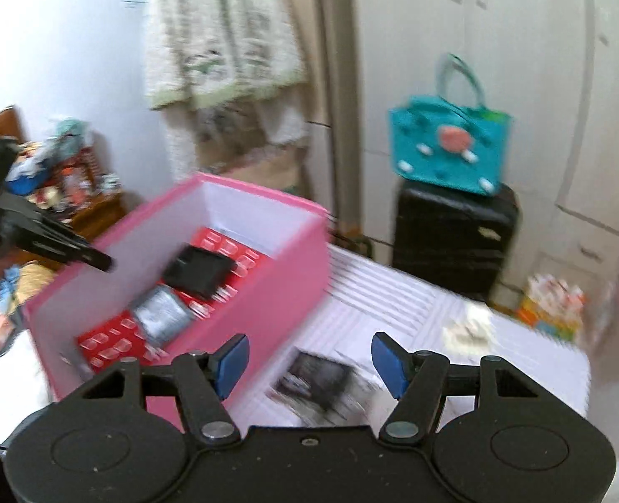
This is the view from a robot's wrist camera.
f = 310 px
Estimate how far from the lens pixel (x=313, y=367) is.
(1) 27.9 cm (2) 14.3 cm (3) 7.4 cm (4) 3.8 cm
1
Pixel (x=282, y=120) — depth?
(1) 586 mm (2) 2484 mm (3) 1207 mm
3
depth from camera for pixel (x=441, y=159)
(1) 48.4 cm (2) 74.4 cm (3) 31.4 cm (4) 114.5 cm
2
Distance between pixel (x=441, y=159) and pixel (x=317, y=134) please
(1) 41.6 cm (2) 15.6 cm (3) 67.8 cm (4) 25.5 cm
3
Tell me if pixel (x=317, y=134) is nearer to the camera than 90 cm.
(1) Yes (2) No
2
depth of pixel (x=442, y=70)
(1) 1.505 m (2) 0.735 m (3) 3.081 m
2
